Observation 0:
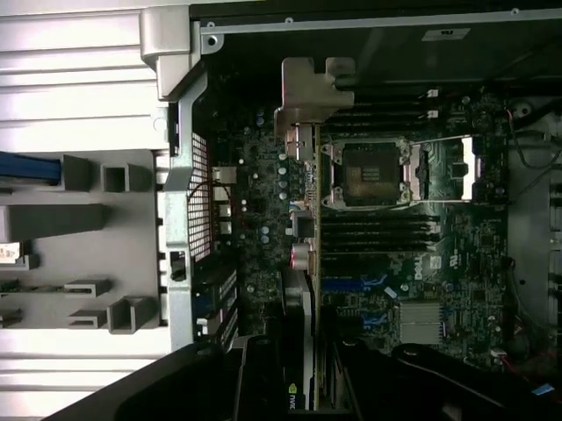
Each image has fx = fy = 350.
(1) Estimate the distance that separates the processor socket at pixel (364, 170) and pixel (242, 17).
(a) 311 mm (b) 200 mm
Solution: (b) 200 mm
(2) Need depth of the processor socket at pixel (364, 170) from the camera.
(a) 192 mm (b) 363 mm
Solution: (b) 363 mm
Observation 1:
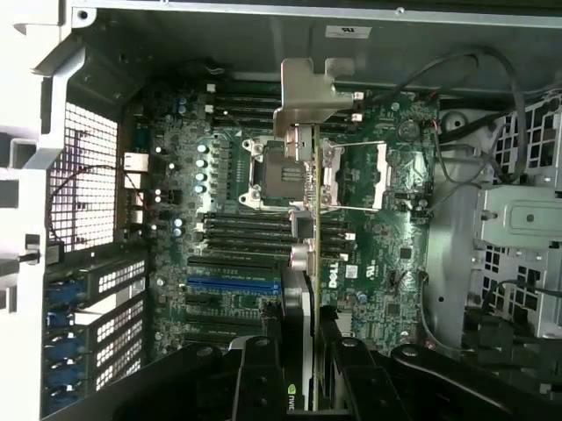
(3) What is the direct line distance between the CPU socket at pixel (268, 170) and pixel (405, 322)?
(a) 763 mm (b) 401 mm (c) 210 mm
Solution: (c) 210 mm
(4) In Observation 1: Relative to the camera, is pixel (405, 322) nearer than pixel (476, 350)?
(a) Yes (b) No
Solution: (b) No
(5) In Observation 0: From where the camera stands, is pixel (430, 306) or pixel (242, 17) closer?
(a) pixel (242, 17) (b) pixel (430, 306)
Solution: (a) pixel (242, 17)
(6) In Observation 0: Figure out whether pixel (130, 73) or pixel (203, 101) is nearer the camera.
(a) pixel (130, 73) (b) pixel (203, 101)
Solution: (b) pixel (203, 101)
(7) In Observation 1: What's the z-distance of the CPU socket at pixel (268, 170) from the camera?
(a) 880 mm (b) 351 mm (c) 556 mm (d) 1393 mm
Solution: (b) 351 mm
